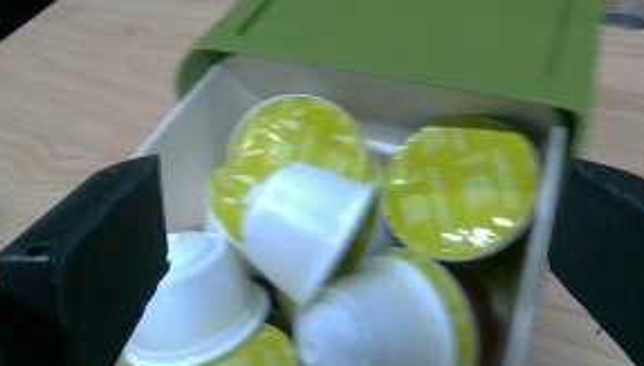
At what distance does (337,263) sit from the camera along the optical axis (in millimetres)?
152

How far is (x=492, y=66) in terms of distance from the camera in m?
0.159

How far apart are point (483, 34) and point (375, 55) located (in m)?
0.038

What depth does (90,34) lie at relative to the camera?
0.468 metres

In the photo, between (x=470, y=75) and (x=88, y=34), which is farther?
(x=88, y=34)

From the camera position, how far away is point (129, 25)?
46.7cm

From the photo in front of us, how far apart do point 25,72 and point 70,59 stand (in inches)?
1.68

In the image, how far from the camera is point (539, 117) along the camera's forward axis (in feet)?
0.502

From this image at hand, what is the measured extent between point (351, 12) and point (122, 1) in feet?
1.328

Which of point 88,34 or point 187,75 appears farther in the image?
point 88,34

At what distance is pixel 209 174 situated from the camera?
20.2 centimetres

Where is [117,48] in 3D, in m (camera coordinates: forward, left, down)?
(0.443, 0.190, -0.125)

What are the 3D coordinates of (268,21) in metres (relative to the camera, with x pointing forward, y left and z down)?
(0.197, 0.022, -0.066)

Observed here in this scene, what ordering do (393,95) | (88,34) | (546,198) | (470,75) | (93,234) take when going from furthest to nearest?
1. (88,34)
2. (393,95)
3. (470,75)
4. (546,198)
5. (93,234)

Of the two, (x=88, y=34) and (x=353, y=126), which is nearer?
(x=353, y=126)

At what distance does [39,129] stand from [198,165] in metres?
0.255

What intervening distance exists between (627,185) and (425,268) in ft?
0.281

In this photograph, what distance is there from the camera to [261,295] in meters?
0.182

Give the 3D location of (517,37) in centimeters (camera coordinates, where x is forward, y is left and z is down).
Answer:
(16.6, -6.7, -5.0)

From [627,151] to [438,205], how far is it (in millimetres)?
184

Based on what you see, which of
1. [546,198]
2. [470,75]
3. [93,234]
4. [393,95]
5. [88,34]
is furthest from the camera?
[88,34]

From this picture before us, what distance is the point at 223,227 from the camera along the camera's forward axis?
0.597ft

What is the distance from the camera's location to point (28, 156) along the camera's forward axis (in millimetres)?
360
